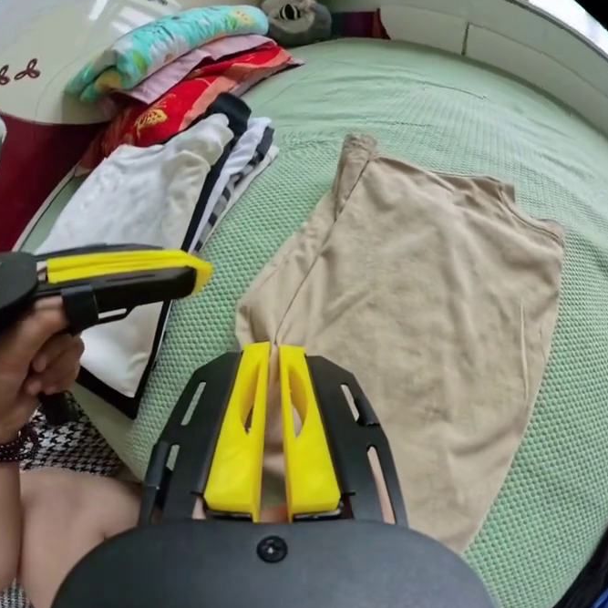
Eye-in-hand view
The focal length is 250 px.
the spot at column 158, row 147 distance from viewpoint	360 mm.
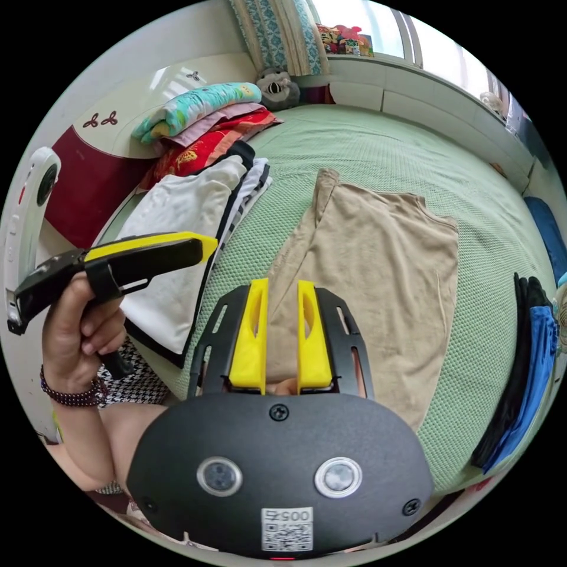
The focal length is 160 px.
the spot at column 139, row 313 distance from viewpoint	254 mm.
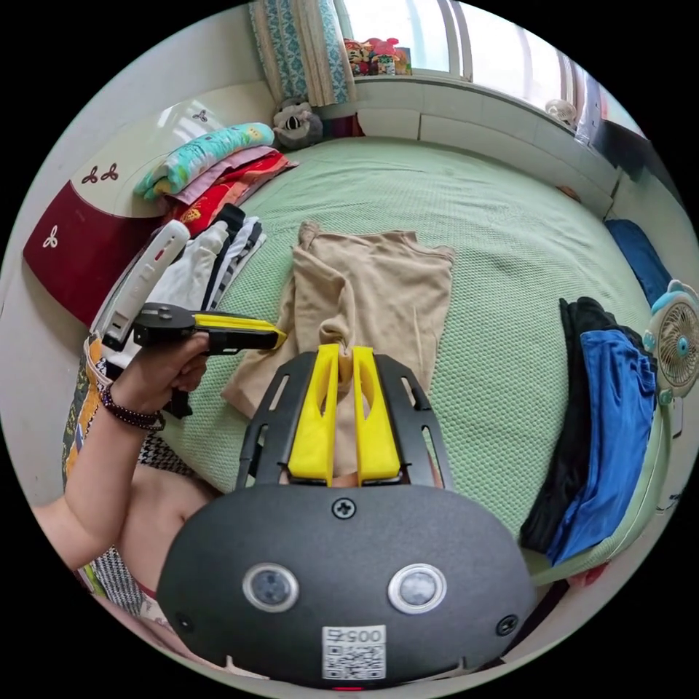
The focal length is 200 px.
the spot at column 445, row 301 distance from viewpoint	333 mm.
